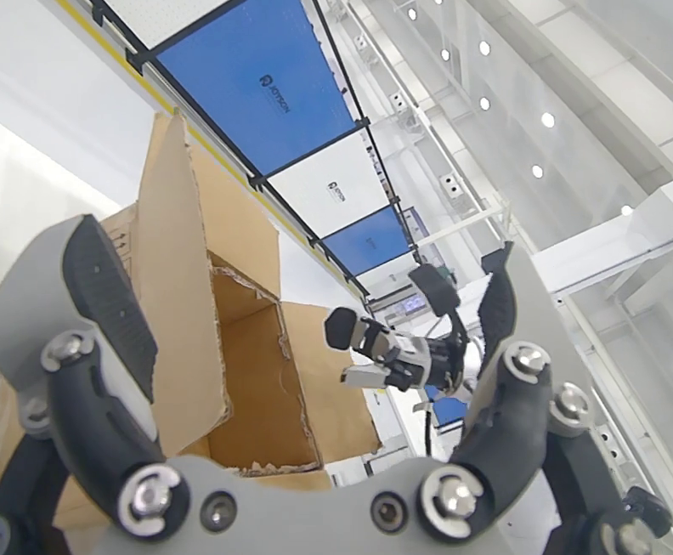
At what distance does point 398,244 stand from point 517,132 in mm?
6090

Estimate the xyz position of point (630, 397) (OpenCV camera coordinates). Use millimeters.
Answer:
(5828, 2376, 8545)

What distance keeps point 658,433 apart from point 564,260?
13.980ft

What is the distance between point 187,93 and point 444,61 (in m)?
9.35

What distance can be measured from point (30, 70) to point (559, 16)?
9351 millimetres

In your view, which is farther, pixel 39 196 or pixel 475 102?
pixel 475 102

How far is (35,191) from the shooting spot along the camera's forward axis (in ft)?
1.46

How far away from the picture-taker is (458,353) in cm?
50.2

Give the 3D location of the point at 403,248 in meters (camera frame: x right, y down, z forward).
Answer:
(0.879, -0.389, 5.426)

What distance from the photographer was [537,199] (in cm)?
917.4

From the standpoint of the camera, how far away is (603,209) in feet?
26.40

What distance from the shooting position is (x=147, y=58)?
2.15m

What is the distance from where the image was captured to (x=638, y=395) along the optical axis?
8554 millimetres

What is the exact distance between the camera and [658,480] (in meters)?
8.38

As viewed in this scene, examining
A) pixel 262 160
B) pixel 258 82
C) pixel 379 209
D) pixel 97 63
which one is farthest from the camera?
pixel 379 209

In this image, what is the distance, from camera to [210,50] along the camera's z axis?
225.7 centimetres

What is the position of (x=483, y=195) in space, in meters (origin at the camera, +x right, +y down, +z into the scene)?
(3.422, -1.902, 9.520)

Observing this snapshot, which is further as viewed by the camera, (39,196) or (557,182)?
(557,182)

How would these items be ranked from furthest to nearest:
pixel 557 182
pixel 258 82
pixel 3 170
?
pixel 557 182, pixel 258 82, pixel 3 170

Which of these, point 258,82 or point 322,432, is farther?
point 258,82

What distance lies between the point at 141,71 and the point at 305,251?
258.2 centimetres

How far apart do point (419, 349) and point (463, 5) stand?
11.04 m

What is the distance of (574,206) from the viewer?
884.3cm
